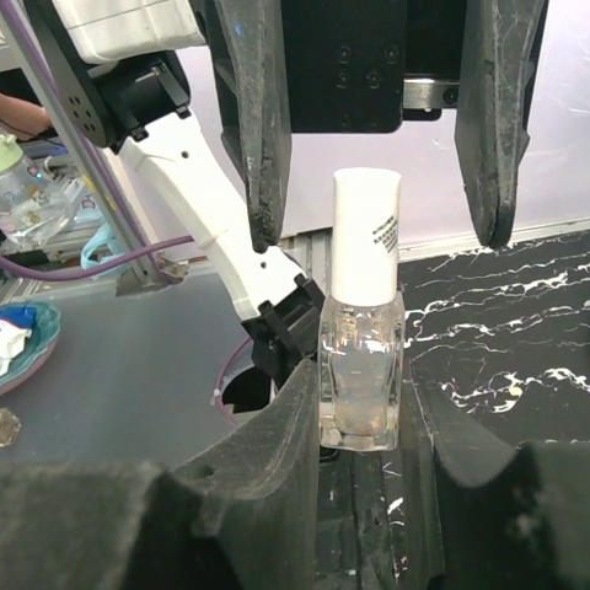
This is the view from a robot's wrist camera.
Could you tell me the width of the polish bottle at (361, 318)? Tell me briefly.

I'd say 19 mm.

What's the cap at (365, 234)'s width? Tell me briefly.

About 15 mm, judging by the image.

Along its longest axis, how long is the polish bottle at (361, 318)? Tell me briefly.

close to 68 mm

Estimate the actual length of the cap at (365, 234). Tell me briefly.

Best guess, 31 mm.

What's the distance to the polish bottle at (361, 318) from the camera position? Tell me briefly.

Maybe 125 mm.

